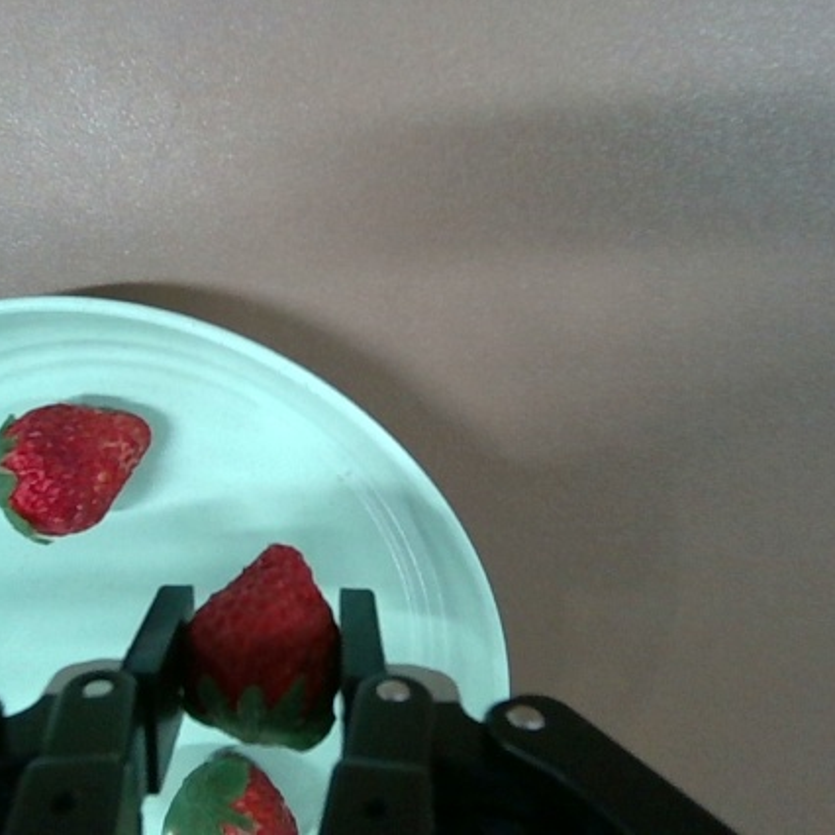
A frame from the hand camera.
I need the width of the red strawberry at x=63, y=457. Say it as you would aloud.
Thirty millimetres.
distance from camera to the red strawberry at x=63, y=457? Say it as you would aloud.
One hundred seventy millimetres.
